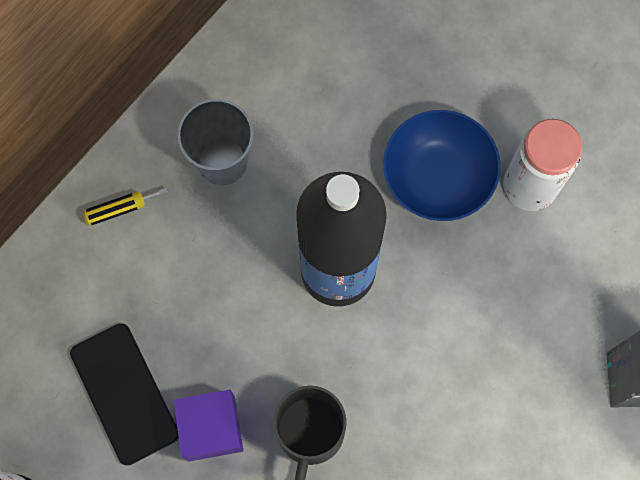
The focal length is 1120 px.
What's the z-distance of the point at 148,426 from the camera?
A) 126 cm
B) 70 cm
A

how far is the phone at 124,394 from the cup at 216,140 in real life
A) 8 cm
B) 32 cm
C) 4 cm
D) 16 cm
B

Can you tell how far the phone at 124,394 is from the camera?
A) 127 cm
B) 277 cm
A

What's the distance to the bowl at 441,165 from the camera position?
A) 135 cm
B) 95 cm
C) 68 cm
A

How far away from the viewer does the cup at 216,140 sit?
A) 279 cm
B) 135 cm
B

